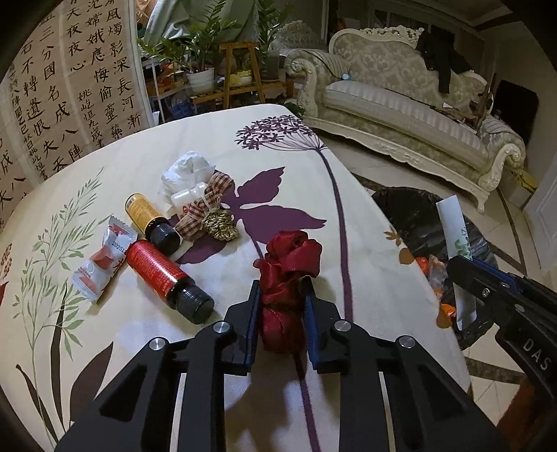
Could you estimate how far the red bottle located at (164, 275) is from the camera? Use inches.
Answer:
Maybe 4.3 in.
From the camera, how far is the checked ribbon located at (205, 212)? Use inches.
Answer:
Estimated at 5.7 in.
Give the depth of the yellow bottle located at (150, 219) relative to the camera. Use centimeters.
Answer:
Its depth is about 13.8 cm.
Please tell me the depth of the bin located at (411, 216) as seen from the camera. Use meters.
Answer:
I'd say 0.347 m.
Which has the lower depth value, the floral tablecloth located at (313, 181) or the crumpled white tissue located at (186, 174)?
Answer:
The crumpled white tissue is in front.
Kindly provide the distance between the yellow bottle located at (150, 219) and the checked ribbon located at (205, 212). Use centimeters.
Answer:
Approximately 4.5 cm.
